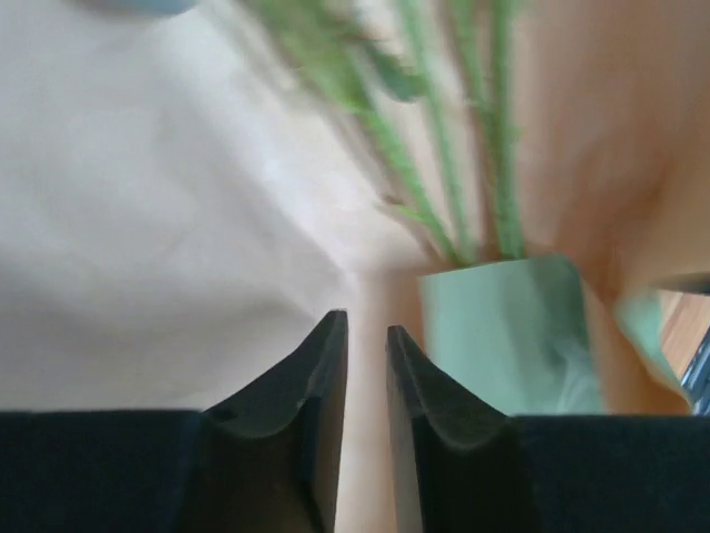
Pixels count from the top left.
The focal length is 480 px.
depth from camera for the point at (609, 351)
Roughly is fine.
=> Somewhere near 27 cm.
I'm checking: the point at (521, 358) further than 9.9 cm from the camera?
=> yes
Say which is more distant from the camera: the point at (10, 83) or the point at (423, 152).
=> Looks like the point at (423, 152).
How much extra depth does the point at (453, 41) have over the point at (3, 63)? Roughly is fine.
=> It's 7 cm deeper.
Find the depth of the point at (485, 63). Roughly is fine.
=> Roughly 19 cm from the viewpoint.
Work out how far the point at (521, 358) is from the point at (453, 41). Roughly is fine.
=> Straight line: 15 cm.
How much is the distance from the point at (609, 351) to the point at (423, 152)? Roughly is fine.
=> It comes to 17 cm.
